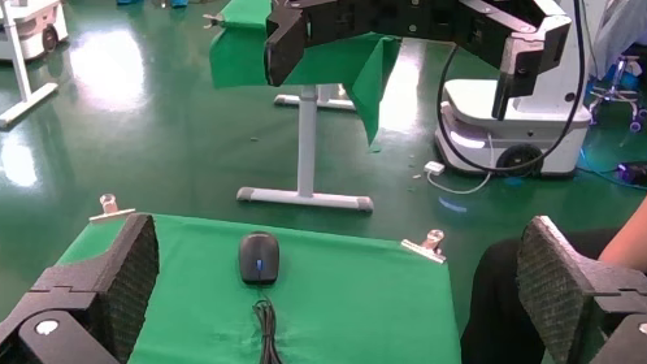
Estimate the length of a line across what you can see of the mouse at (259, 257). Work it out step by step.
Real size ≈ 7.9 cm
Opposite edges: (259, 233), (259, 284)
Apparent size = 284 - 233 = 51 px
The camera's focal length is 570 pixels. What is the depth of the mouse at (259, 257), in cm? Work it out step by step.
Depth = focal length × real size / apparent size = 570 × 7.9 / 51 = 88.3 cm
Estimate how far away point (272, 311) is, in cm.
77.3
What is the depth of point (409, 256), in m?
0.904
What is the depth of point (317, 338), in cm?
75.1
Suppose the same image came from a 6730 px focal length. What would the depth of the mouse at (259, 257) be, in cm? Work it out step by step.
Depth = focal length × real size / apparent size = 6730 × 7.9 / 51 = 1042.5 cm
